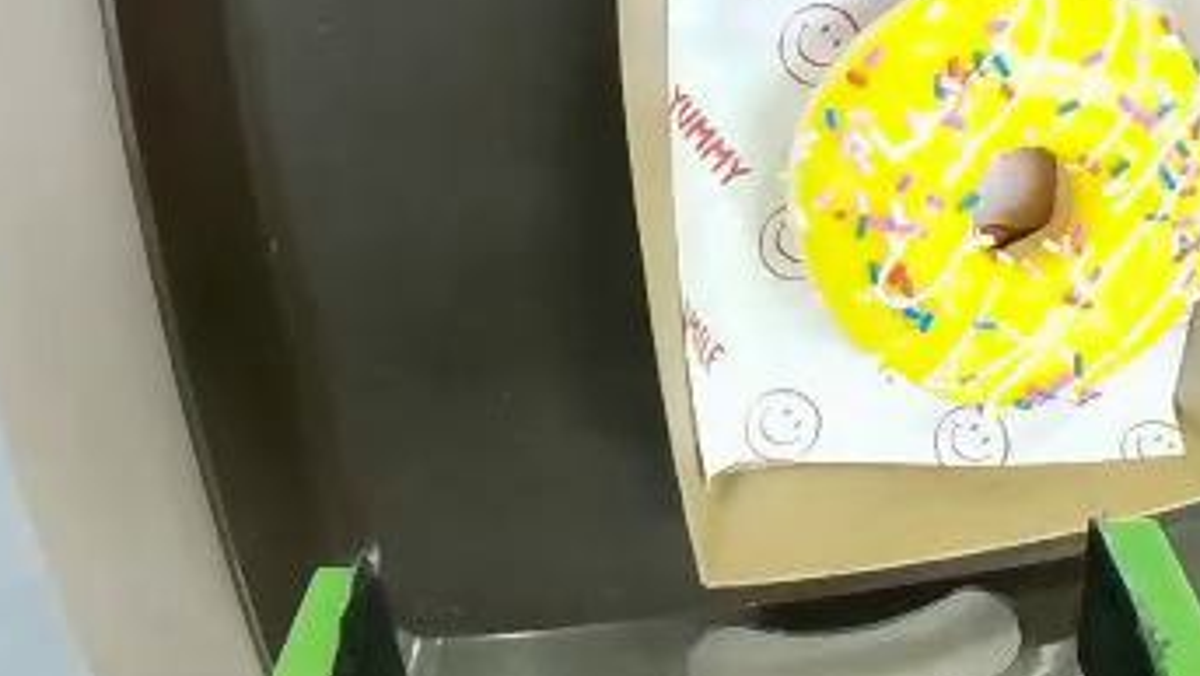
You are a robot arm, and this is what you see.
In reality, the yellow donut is 0.09 m wide.
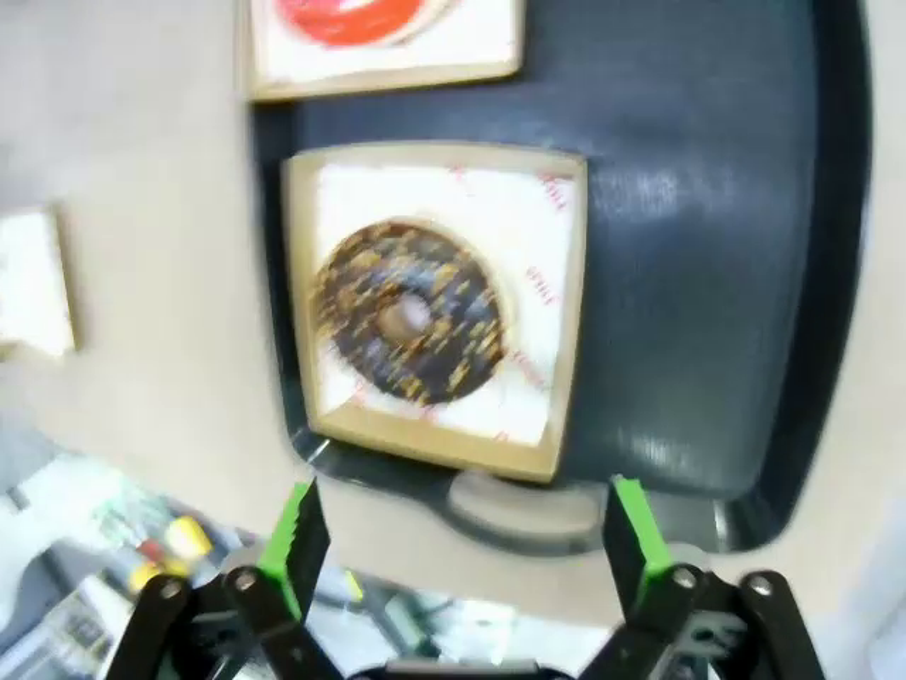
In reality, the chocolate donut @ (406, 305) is 0.09 m wide.
